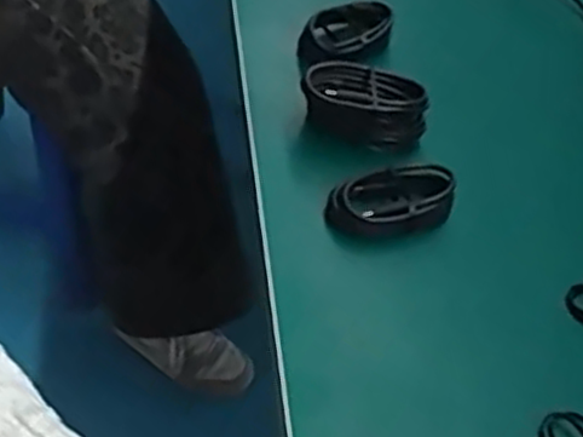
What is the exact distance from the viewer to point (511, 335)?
458mm

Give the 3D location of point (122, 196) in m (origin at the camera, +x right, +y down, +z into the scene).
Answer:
(-0.206, -0.027, 1.009)

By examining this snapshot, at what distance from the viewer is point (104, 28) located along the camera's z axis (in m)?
0.86

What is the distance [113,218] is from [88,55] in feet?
0.77

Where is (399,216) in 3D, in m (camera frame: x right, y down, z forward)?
(0.060, -0.001, 0.476)

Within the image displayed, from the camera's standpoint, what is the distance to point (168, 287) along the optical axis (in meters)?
1.04

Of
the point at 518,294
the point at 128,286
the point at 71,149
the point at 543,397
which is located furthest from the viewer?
the point at 128,286

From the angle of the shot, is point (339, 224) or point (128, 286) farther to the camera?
point (128, 286)

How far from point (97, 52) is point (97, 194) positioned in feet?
0.68

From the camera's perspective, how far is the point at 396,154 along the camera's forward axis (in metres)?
0.53

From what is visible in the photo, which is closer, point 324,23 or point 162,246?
point 324,23

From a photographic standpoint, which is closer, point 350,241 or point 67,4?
point 350,241

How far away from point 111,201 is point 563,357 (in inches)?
26.65

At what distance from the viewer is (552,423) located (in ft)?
1.38

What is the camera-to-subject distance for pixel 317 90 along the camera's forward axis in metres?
0.51

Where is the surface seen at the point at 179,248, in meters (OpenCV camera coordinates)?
(-0.137, 0.037, 1.020)

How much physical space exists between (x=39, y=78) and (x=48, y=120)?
0.191 feet

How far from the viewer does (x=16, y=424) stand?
1.051ft

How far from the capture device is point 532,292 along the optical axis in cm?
47.7

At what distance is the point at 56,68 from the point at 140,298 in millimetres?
347

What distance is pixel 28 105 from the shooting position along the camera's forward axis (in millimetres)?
923

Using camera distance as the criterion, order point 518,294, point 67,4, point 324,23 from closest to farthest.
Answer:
point 518,294 < point 324,23 < point 67,4

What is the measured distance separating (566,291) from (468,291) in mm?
53
